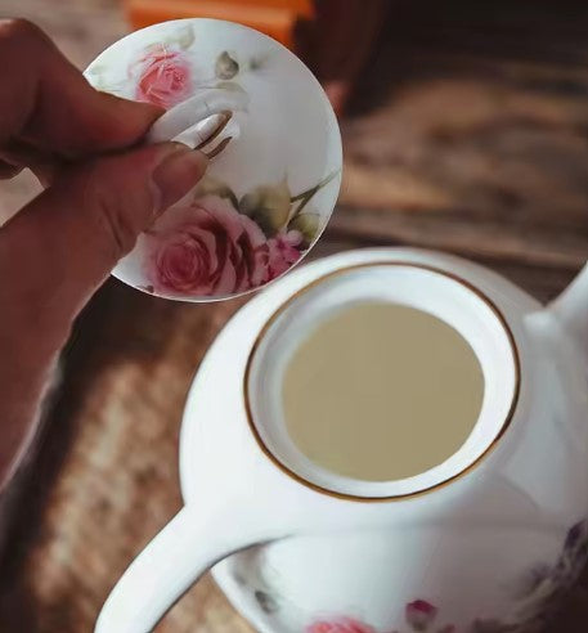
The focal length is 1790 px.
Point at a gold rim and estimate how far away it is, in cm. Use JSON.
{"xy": [398, 495], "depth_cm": 45.8}
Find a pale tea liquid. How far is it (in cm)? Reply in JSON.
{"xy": [382, 391], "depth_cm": 53.4}
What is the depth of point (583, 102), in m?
0.68
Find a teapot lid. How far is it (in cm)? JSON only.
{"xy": [245, 149], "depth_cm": 44.3}
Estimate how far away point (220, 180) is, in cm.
44.3
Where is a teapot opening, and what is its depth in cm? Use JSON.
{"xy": [382, 389], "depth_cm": 53.4}
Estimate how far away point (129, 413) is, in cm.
61.6
